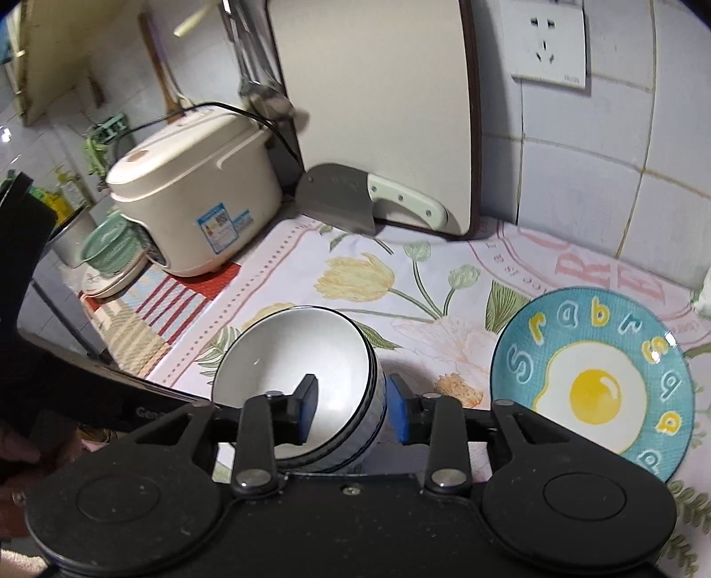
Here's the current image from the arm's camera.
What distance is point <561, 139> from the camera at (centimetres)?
27.4 cm
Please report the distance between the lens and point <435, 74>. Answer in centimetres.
27.4 cm
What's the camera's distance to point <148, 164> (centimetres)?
33.8 cm
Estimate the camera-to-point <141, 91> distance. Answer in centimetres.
61.7 cm
